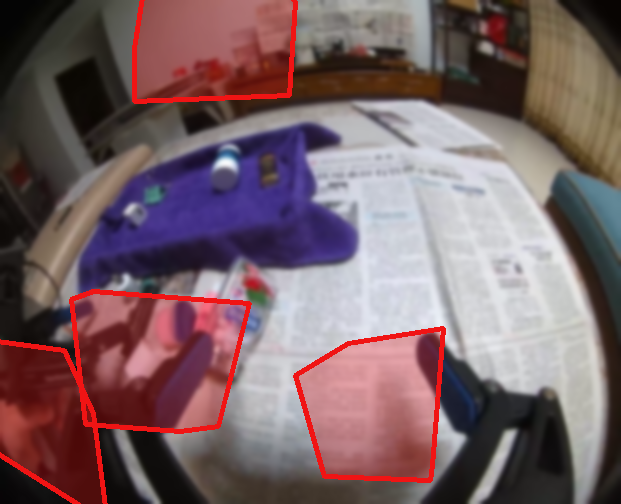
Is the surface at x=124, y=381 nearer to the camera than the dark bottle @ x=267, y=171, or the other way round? surface at x=124, y=381
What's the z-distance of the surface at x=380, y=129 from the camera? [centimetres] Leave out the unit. 35.0
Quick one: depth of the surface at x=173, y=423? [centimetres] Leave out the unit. 6.1
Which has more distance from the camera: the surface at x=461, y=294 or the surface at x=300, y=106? surface at x=300, y=106
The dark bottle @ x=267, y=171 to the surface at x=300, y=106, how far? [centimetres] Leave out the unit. 191.3
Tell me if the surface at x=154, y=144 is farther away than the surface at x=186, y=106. no
